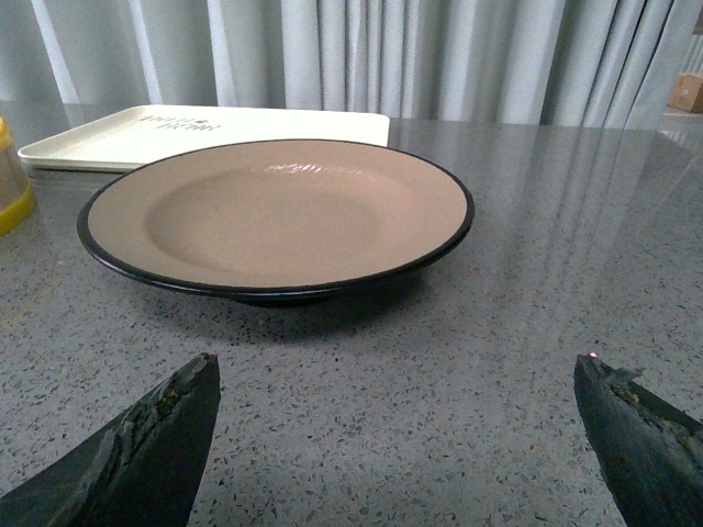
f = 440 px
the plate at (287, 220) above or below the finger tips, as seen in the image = Above.
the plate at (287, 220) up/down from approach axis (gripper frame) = Down: 5.0 cm.
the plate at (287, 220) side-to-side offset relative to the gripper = Left: 5.3 cm.
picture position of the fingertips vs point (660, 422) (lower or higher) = Higher.
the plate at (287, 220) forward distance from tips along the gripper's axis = 19.8 cm.
